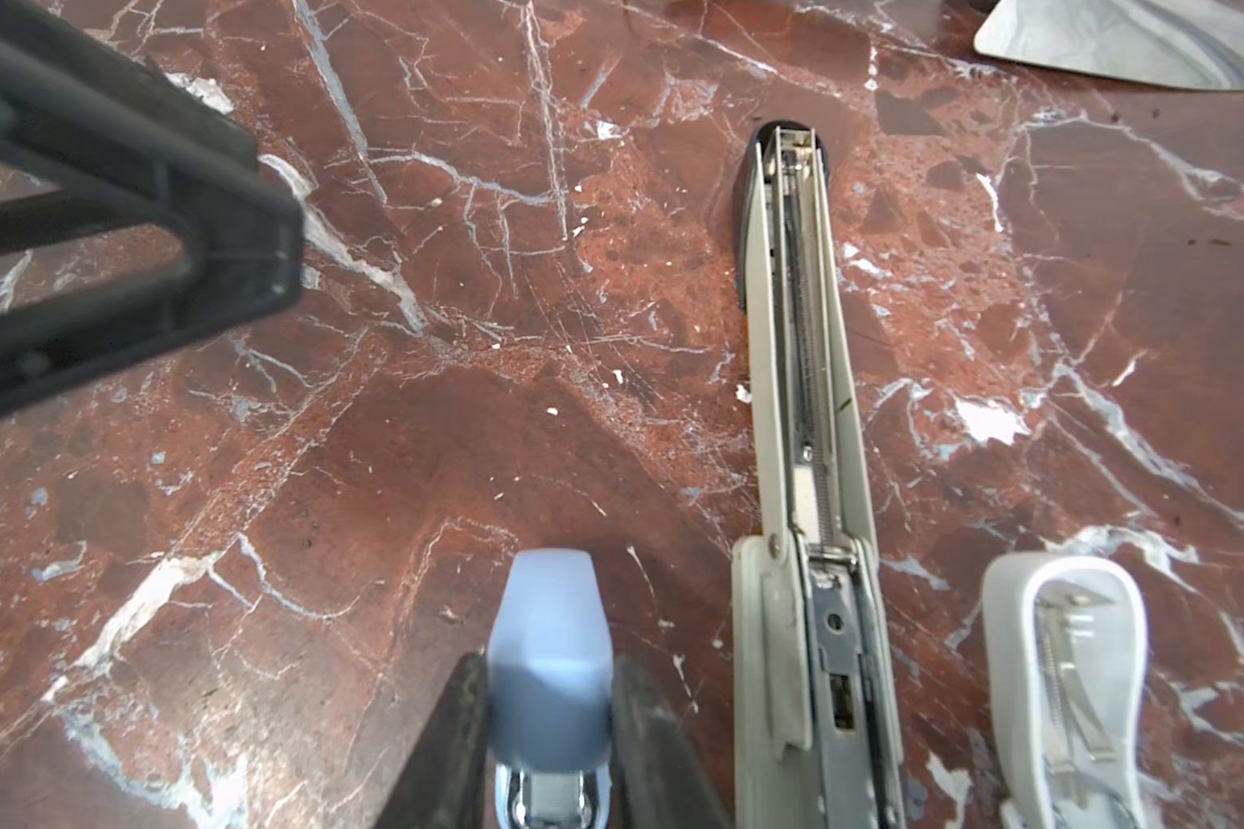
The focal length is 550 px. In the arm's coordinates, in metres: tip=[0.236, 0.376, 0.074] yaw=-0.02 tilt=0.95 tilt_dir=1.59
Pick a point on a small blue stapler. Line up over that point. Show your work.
Small blue stapler: pixel (546, 617)
Going straight down, the gripper lands at: (536, 679)
Error right in the image ≈ 0.002 m
Error up in the image ≈ 0.009 m
Image right, in the arm's axes = (cos(yaw), sin(yaw)) = (cos(-0.02), sin(-0.02)) = (1.000, -0.020)
Image up, in the arm's axes = (-sin(yaw), cos(yaw)) = (0.020, 1.000)
Move = error right × image right + error up × image up = 0.002 × (1.000, -0.020) + 0.009 × (0.020, 1.000) = (0.002, 0.009) m
New position = tip + move = (0.236, 0.376) + (0.002, 0.009) = (0.238, 0.385) m
Length of the move = √(0.002² + 0.009²) = 0.009 m
Lined up to begin with (within 0.02 m)? 0.009 < 0.02, so yes
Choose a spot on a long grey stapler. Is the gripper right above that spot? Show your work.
Long grey stapler: pixel (798, 349)
Going straight down, the gripper lands at: (536, 679)
Error right in the image ≈ 0.077 m
Error up in the image ≈ 0.083 m
Image right, in the arm's axes = (cos(yaw), sin(yaw)) = (cos(-0.02), sin(-0.02)) = (1.000, -0.020)
Image up, in the arm's axes = (-sin(yaw), cos(yaw)) = (0.020, 1.000)
Move = error right × image right + error up × image up = 0.077 × (1.000, -0.020) + 0.083 × (0.020, 1.000) = (0.079, 0.081) m
New position = tip + move = (0.236, 0.376) + (0.079, 0.081) = (0.315, 0.457) m
Length of the move = √(0.079² + 0.081²) = 0.113 m
Lined up (within 0.02 m)? 0.113 ≥ 0.02, so no
